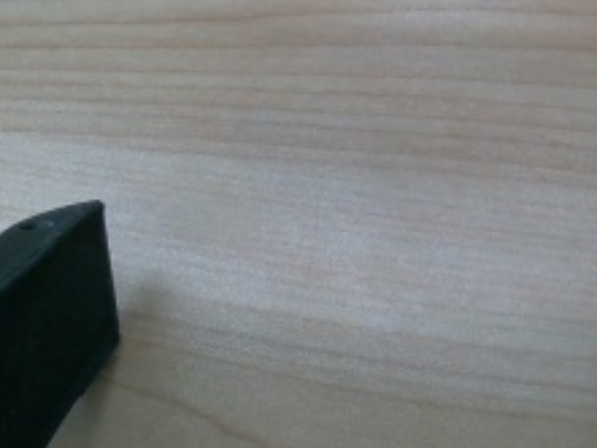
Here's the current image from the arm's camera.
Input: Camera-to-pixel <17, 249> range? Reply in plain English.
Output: Close to 74 mm.
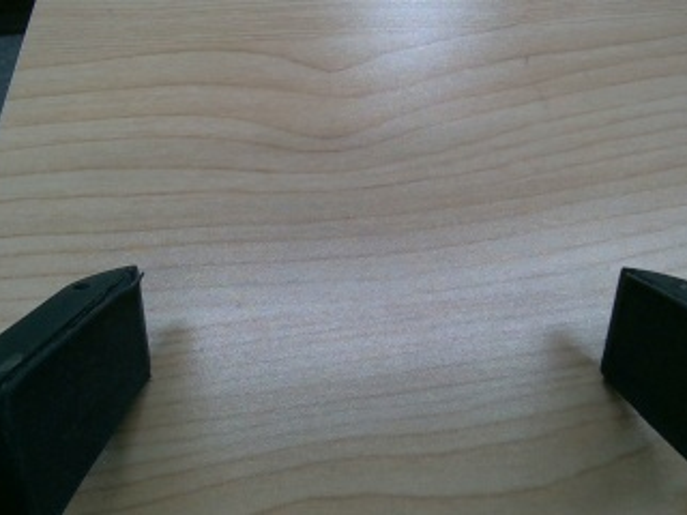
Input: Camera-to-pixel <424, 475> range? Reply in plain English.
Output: Close to 89 mm.
